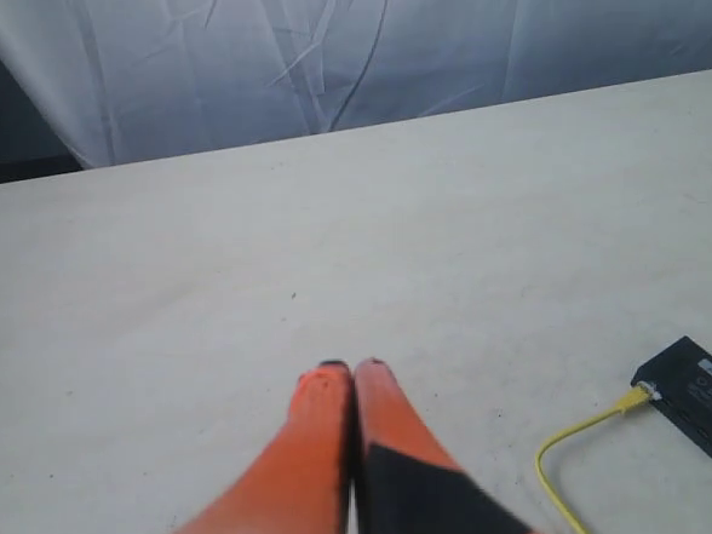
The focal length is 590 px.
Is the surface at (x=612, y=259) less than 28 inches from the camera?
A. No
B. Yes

B

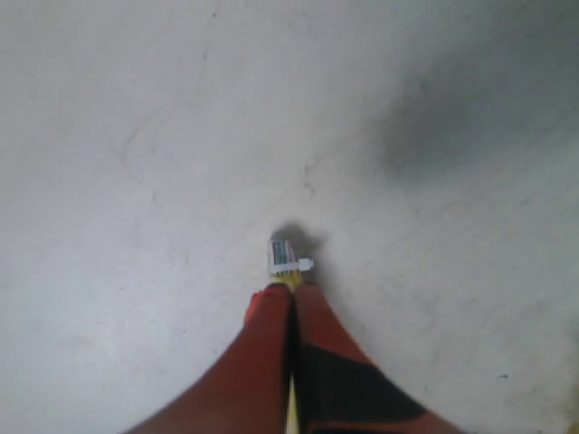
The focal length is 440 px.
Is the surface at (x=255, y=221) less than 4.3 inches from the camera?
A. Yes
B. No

B

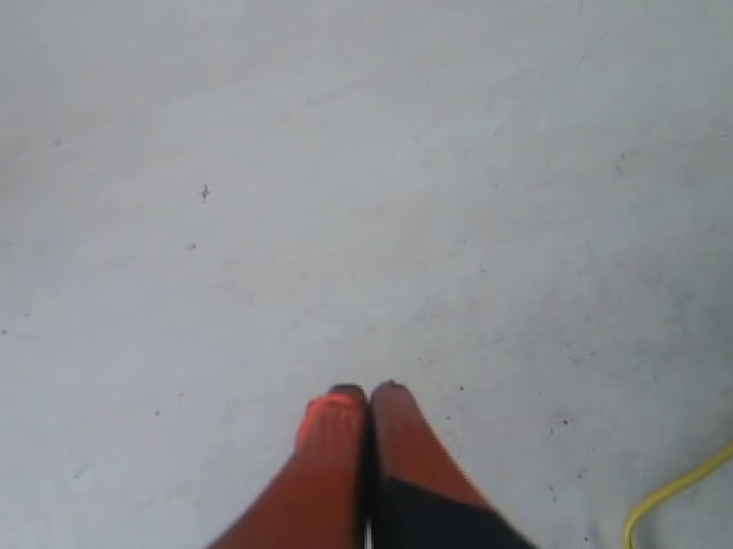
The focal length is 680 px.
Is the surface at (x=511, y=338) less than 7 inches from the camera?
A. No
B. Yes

A

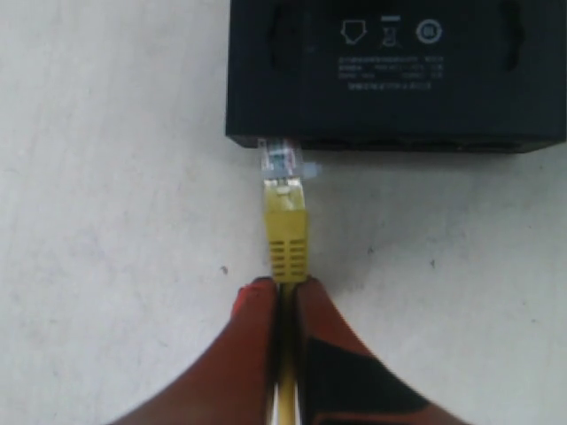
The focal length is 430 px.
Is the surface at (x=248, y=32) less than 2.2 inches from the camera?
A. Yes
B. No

B

